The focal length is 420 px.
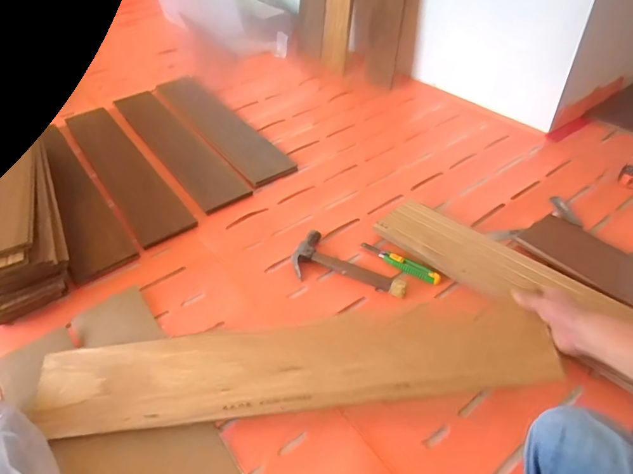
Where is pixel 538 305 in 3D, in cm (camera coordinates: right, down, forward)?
(35.2, 10.9, 66.6)

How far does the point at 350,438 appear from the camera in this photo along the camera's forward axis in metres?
0.711

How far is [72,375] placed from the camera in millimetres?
771

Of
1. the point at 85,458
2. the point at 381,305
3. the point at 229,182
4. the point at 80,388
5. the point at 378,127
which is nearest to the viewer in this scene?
the point at 85,458

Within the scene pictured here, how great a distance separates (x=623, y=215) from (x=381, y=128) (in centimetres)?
72.3

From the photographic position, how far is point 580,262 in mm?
961

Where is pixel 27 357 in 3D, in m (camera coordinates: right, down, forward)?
(-0.564, 0.236, 0.819)

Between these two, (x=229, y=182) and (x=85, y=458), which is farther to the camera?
(x=229, y=182)

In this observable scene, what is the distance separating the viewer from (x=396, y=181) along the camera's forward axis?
1208 millimetres

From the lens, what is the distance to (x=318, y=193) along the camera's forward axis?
1.267 meters

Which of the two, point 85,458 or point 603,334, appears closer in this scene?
point 603,334

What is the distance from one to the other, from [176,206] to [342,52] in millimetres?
972

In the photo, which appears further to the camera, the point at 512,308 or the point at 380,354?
the point at 512,308

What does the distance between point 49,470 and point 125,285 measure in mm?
428

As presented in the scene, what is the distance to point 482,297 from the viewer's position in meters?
0.862

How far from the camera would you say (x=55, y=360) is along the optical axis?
2.584 ft

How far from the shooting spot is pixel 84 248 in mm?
1104

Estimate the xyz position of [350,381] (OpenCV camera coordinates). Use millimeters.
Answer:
(57, 242, 700)

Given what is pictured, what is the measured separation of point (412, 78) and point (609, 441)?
1.455m

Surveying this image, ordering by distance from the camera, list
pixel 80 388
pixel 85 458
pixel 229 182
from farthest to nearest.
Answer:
pixel 229 182
pixel 80 388
pixel 85 458

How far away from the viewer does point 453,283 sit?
918mm

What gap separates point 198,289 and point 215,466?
395mm

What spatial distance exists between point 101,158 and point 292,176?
27.61 inches
